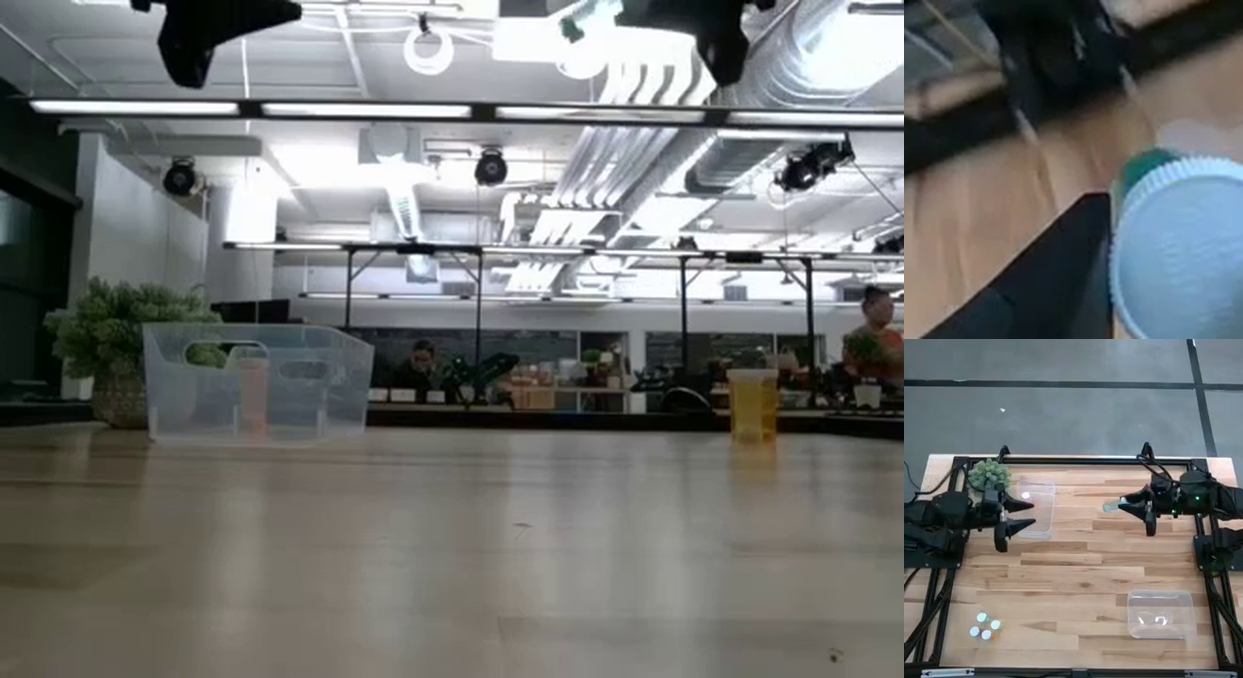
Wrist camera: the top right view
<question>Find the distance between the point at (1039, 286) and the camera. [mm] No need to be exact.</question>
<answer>76 mm.</answer>
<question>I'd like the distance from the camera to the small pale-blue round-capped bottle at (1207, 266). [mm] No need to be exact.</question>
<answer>93 mm.</answer>
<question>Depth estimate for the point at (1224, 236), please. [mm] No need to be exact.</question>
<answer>93 mm.</answer>
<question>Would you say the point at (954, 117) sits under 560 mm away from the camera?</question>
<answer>Nope.</answer>
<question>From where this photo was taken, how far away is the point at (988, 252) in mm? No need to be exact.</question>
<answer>601 mm.</answer>
